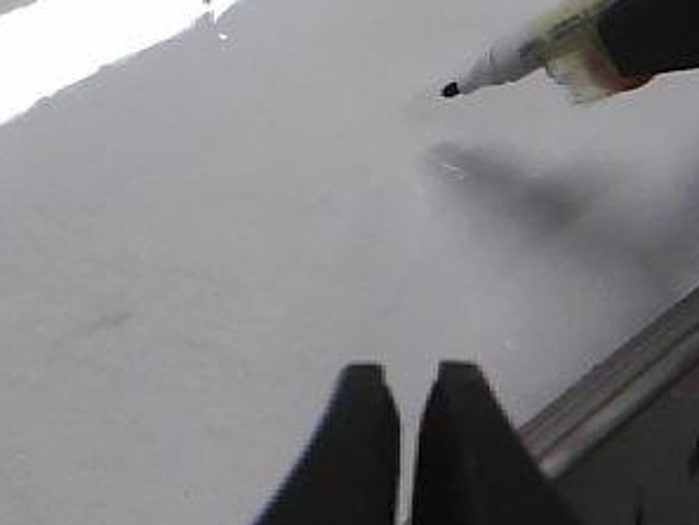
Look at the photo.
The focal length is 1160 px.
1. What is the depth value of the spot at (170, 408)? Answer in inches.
The camera is 13.9 inches from the spot at (170, 408).
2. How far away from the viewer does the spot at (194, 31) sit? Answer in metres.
About 0.394 metres from the camera.
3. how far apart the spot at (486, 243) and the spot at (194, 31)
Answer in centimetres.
Roughly 12.5 centimetres in a straight line.
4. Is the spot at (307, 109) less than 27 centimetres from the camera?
no
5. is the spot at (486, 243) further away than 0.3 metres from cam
yes
